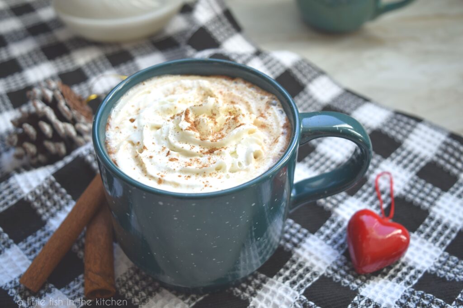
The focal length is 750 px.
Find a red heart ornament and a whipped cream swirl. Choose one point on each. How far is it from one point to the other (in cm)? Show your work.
Red heart ornament: pixel (376, 236), depth ≈ 35.1 cm
Whipped cream swirl: pixel (196, 132), depth ≈ 32.7 cm
Gap across the image ≈ 9.6 cm
Depth gap = 35.1 − 32.7 = 2.4 cm
Straight-line distance = √(gap across the image² + depth gap²) = √(9.6² + 2.4²) = 9.9 cm
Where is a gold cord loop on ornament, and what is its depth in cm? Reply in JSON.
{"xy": [94, 82], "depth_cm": 46.0}
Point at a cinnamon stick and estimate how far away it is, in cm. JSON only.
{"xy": [63, 235], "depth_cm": 35.3}
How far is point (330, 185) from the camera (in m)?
0.35
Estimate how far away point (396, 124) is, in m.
0.42
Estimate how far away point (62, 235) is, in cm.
35.3
